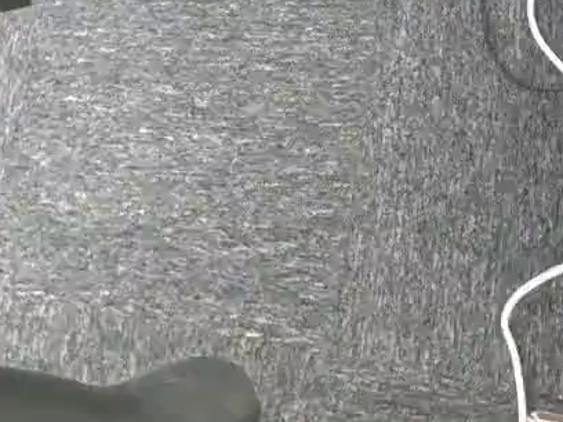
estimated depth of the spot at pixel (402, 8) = 67.1 cm
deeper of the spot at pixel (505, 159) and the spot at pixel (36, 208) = the spot at pixel (36, 208)
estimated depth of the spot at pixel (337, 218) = 64.3 cm
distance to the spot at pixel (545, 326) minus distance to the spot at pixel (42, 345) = -15.0 cm
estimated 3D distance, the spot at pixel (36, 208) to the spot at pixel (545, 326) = 60.2 cm
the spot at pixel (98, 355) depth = 69.1 cm
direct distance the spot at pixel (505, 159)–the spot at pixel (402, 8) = 21.4 cm
